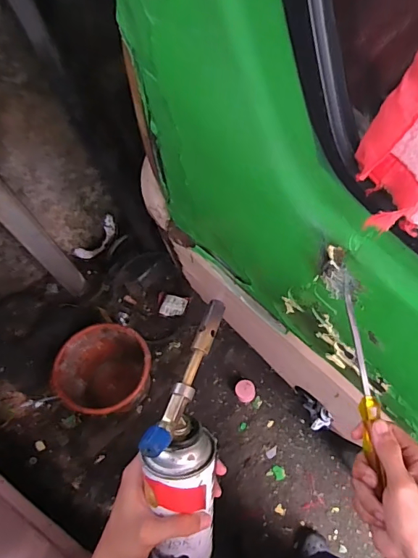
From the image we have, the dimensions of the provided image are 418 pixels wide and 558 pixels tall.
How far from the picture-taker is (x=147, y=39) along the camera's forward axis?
0.449m

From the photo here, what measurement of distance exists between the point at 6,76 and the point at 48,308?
650 millimetres

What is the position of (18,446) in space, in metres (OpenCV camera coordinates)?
(-0.580, 0.524, 1.397)

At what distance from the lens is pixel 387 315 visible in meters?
0.431

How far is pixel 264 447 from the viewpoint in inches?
52.94

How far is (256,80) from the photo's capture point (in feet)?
1.222

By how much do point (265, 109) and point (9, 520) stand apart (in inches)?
33.95

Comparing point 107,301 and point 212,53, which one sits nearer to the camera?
point 212,53

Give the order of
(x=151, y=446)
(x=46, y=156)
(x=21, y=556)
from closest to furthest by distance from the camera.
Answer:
1. (x=151, y=446)
2. (x=21, y=556)
3. (x=46, y=156)

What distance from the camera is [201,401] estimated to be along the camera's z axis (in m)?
1.407

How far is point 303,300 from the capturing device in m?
0.557

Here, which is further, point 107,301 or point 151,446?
point 107,301

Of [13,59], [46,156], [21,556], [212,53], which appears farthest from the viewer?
[46,156]

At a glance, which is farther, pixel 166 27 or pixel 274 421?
pixel 274 421

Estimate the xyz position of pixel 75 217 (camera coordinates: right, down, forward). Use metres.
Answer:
(-0.409, -0.176, 1.531)

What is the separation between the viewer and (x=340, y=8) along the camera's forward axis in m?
0.513

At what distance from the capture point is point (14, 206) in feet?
4.125

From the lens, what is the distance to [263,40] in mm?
351

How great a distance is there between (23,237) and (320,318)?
104.3 centimetres

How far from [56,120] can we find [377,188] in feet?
3.850

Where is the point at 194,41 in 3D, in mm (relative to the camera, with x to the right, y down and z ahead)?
(-8, -184, 395)

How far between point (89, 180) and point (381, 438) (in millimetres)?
1328

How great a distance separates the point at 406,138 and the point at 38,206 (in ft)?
4.025
